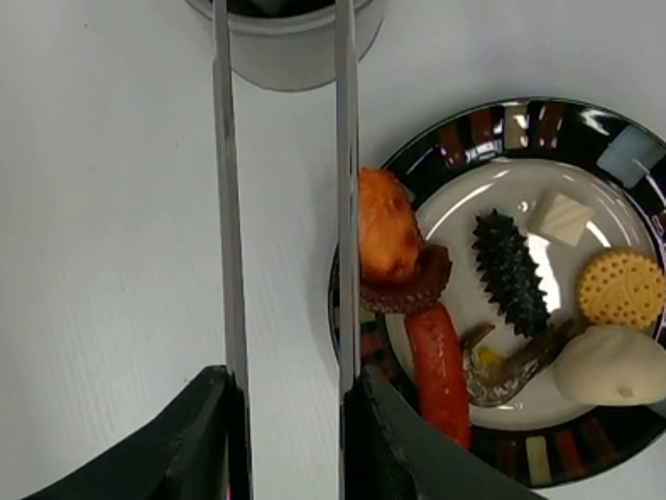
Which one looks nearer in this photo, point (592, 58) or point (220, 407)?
point (220, 407)

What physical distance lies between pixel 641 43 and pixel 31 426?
0.433 metres

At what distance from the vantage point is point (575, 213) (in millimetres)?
378

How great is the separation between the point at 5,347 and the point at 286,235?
0.190 meters

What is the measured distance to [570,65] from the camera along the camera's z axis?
39.4 cm

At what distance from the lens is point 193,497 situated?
0.076m

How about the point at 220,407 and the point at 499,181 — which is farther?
the point at 499,181

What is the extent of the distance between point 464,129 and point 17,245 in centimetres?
27.3

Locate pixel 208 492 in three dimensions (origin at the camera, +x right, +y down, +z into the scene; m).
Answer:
(-0.015, 0.030, 0.078)

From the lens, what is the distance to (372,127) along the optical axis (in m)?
0.393

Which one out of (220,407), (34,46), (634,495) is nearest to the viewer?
(220,407)

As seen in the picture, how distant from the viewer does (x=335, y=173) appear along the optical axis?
39.5 centimetres

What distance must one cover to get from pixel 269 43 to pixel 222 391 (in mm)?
166

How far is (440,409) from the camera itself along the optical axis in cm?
36.5

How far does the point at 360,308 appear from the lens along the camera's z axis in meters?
0.377

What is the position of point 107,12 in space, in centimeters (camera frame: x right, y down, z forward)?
(-13.2, -13.8, 38.5)

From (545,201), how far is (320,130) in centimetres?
13.4

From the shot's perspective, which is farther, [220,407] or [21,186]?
[21,186]

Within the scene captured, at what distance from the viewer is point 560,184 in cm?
38.7

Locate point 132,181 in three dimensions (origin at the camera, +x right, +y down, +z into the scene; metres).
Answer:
(-0.120, -0.041, 0.392)

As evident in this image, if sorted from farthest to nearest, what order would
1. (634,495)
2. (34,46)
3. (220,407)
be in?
(634,495), (34,46), (220,407)

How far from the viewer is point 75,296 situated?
396mm

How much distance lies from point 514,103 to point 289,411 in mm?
221
